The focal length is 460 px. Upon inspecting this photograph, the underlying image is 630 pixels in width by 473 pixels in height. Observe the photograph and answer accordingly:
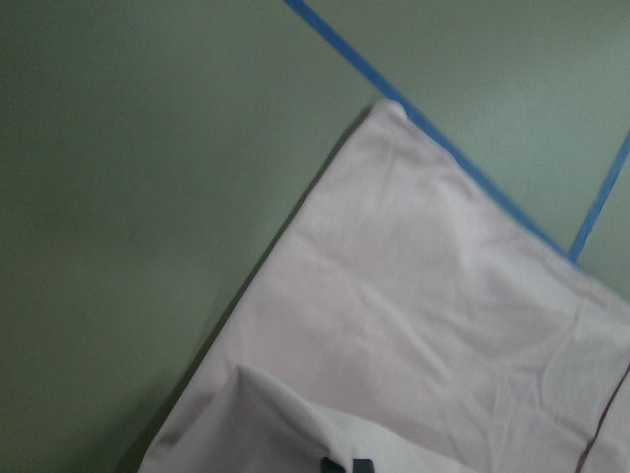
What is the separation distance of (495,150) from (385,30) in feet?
0.381

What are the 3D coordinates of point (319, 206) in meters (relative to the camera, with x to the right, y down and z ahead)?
(0.002, -0.021, 0.288)

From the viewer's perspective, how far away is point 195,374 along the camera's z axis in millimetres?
257

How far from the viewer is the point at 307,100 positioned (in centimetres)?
29.3

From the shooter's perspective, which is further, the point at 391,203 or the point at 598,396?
the point at 598,396

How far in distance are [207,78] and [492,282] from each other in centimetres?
23.1

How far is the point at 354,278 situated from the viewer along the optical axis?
0.954 feet

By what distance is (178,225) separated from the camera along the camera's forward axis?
0.263 meters

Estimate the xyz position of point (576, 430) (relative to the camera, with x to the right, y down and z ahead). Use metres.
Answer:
(0.187, 0.137, 0.327)

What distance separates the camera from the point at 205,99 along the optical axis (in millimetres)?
273

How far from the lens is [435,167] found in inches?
12.38

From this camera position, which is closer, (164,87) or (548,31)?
(164,87)

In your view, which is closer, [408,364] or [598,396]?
[408,364]

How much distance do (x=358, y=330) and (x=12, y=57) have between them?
250 millimetres

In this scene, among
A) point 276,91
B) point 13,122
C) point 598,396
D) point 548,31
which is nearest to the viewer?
point 13,122

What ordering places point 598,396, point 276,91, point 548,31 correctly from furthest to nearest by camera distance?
point 548,31, point 598,396, point 276,91

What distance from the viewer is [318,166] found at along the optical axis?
0.955ft

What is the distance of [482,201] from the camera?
1.062 ft

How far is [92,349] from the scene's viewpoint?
24.4cm

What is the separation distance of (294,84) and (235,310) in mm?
146

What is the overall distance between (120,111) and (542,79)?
1.005ft

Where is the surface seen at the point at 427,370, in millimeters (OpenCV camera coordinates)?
(73, 85, 299)

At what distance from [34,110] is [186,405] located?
180 millimetres
